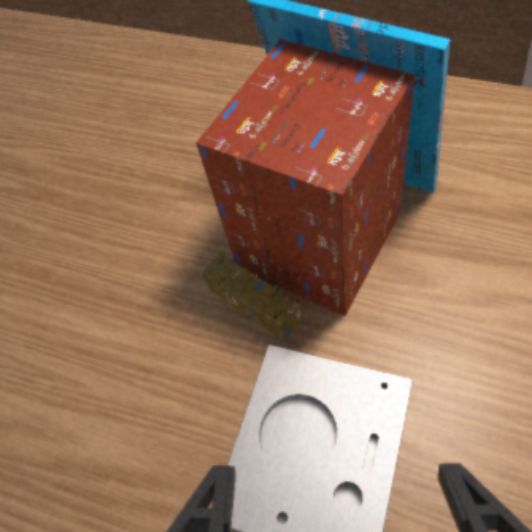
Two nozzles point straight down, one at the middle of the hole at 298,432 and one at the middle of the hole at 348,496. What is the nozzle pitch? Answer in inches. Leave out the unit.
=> 2
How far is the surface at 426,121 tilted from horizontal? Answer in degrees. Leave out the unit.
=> 78
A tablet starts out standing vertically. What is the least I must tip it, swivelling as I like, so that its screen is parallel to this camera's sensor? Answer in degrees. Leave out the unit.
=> 57
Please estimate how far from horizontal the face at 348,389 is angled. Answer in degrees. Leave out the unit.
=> 0
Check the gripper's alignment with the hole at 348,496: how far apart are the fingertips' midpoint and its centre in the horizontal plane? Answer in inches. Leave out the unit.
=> 1
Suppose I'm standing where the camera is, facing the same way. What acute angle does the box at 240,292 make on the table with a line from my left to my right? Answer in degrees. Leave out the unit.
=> 39
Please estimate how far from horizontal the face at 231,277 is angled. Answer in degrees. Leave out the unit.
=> 0
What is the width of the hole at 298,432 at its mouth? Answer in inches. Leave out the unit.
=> 2
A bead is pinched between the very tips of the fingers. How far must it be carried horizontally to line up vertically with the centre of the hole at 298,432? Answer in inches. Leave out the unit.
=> 3
